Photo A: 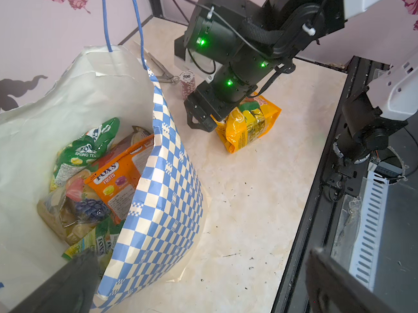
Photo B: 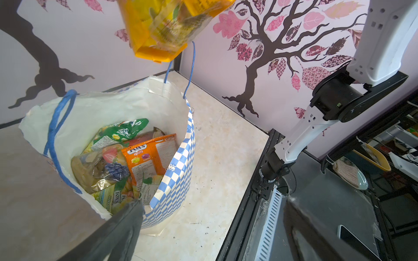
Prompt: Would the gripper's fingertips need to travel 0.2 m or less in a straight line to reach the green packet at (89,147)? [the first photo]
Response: No.

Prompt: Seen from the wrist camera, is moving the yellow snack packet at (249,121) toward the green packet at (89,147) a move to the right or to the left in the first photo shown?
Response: left

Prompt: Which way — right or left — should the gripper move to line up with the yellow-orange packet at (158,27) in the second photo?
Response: left

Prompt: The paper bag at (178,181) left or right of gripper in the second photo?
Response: left

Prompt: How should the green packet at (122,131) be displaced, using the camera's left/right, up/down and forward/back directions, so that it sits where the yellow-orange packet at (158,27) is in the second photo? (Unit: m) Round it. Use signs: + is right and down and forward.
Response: (0.17, -0.11, -0.22)

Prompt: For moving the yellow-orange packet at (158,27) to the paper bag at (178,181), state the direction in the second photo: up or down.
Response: down

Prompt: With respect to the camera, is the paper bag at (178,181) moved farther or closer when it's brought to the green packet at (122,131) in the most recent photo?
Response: farther

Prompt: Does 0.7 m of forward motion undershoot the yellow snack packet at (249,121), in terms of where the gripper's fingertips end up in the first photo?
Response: No.

